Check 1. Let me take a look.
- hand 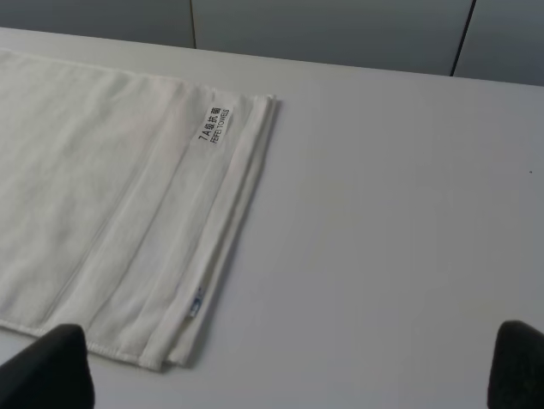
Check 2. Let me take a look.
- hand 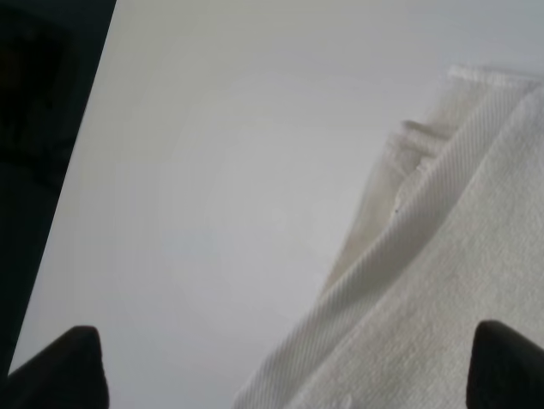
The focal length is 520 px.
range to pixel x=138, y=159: 46.4 centimetres
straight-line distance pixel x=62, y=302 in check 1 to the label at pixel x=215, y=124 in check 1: 24.2 centimetres
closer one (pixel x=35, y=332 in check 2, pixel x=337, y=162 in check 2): pixel x=337, y=162 in check 2
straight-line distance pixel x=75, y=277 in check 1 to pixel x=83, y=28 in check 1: 49.4 centimetres
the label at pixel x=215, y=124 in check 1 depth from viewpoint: 56.1 centimetres
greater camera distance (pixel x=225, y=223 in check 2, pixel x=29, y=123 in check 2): pixel x=29, y=123 in check 2
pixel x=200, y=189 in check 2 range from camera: 38.6 centimetres
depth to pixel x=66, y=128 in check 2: 204.3 centimetres
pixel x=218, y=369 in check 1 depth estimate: 38.6 centimetres
